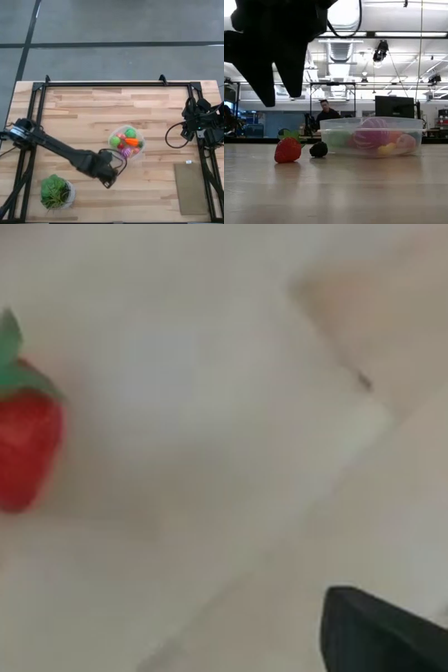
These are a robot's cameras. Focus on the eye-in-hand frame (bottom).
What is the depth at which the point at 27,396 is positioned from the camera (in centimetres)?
15.1

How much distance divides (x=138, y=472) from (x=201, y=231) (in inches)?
2.33

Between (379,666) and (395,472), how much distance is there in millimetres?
115

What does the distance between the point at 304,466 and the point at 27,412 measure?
2.98 inches

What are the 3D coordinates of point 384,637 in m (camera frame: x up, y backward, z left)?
(-0.023, -0.091, -0.019)

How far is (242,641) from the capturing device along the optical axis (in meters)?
0.188

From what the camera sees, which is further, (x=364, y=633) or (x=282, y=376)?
(x=282, y=376)

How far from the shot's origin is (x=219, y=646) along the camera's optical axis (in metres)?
0.185

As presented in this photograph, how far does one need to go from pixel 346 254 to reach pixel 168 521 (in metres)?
0.082

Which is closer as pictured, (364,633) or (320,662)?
(364,633)

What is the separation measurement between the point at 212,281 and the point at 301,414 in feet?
0.134

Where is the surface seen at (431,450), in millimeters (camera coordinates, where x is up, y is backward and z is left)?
(-1, -206, -54)

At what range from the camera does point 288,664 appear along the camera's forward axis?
193 millimetres

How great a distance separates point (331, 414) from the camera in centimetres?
19.4

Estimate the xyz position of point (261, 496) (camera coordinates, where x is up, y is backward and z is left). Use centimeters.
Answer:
(-1.3, -18.8, -0.9)

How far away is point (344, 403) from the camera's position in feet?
0.642

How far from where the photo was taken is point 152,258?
0.567ft

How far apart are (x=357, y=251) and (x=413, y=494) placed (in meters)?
0.065

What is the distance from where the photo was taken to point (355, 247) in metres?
0.195

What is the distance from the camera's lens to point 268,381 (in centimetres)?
18.7
